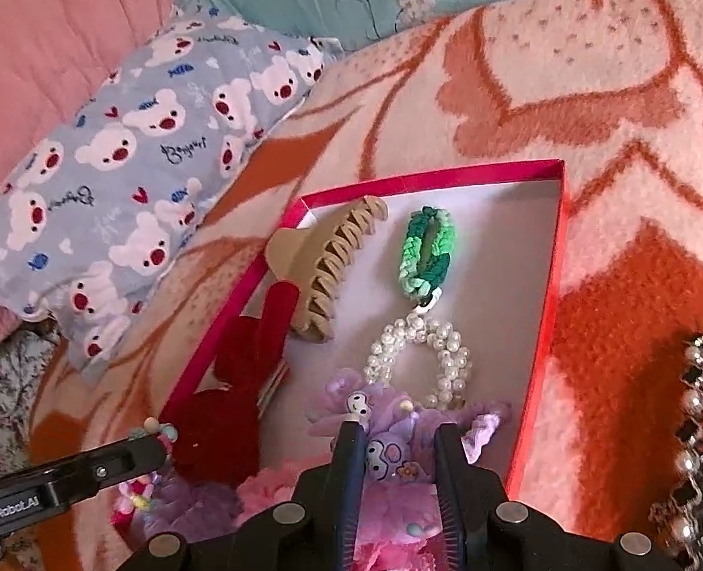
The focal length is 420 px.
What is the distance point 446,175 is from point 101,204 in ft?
1.18

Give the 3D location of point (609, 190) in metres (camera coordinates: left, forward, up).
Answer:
(-0.155, 0.214, 0.062)

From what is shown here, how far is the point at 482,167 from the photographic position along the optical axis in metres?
0.24

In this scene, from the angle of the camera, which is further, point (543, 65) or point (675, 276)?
point (543, 65)

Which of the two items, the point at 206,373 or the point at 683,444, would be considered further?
the point at 206,373

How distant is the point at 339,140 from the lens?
42.3 cm

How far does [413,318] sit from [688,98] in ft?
0.92

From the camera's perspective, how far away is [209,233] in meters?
0.46

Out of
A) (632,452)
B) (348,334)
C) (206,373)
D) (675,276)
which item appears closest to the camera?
(632,452)

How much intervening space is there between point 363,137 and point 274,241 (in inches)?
7.24

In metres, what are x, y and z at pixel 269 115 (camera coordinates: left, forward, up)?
(0.114, 0.523, 0.231)

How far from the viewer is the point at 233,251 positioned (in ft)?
1.28

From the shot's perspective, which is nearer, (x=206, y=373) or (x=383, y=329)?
(x=383, y=329)

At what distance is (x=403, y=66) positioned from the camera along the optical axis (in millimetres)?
428

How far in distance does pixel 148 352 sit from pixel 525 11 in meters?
0.49

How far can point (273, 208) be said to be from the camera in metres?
0.41

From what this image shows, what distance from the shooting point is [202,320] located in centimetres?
33.8

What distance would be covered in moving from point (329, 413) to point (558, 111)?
284 mm

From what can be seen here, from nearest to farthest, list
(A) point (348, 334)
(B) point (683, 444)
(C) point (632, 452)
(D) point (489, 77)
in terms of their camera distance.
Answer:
1. (B) point (683, 444)
2. (C) point (632, 452)
3. (A) point (348, 334)
4. (D) point (489, 77)

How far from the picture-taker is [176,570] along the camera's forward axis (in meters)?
0.06

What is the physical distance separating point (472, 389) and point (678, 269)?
5.00 inches

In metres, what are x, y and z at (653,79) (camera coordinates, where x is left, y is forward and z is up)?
(-0.236, 0.240, 0.177)

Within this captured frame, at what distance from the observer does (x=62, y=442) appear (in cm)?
35.0
